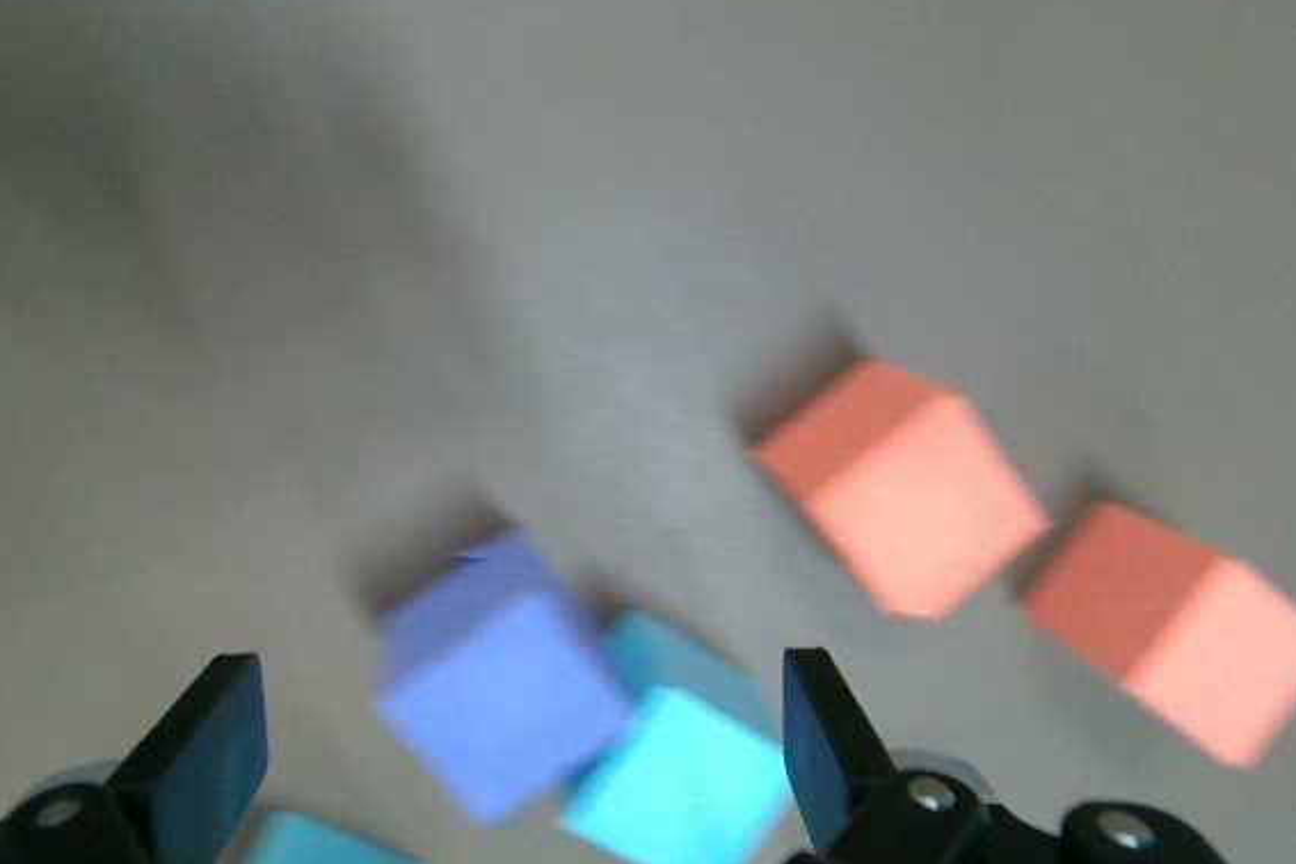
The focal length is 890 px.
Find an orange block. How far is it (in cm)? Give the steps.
Location: (890, 462)
Opposite edges: (827, 389), (986, 578)
Apparent span = sqrt((986 - 827)^2 + (578 - 389)^2) = 247 px
Physical span ≈ 8.6 cm
Depth = focal length * physical span / apparent span = 890 * 8.6 / 247 = 31.0 cm
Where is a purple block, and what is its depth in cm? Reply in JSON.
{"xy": [499, 689], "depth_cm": 28.0}
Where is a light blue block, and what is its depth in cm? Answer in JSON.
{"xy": [686, 798], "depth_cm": 29.5}
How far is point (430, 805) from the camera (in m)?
0.342
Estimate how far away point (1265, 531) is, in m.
0.381
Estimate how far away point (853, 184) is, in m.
0.331
